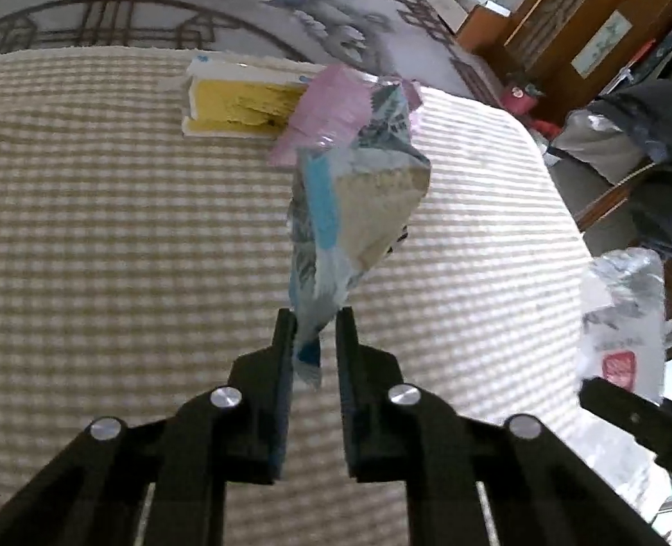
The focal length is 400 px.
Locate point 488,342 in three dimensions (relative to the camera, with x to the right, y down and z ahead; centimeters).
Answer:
(10.7, 5.1, 26.3)

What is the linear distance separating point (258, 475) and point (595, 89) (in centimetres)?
250.7

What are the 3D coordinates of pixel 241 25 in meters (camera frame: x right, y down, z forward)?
(-0.088, -0.231, 0.312)

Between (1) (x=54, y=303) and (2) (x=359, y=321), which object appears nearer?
(1) (x=54, y=303)

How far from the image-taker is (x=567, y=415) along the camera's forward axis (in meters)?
0.264

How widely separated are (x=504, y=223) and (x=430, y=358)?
157 mm

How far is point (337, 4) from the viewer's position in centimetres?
40.1

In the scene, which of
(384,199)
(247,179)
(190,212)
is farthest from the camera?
(247,179)

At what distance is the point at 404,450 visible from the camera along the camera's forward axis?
7.2 centimetres

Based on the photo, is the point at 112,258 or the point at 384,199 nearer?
the point at 384,199

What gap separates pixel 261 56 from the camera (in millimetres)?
301

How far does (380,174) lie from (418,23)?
49.7 cm

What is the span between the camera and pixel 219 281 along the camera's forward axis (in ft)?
0.678

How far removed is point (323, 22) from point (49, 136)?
0.311 meters

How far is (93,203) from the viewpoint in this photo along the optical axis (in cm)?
19.1

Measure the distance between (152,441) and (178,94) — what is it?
251 millimetres

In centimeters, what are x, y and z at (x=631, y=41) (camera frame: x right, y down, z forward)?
(167.7, -119.4, 144.0)

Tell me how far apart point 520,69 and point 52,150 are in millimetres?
2629

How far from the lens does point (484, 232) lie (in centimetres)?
31.0

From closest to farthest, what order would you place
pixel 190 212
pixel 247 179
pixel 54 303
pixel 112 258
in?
pixel 54 303 < pixel 112 258 < pixel 190 212 < pixel 247 179

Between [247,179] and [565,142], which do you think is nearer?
[247,179]

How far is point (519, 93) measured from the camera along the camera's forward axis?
6.470 ft

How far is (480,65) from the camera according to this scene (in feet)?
7.406
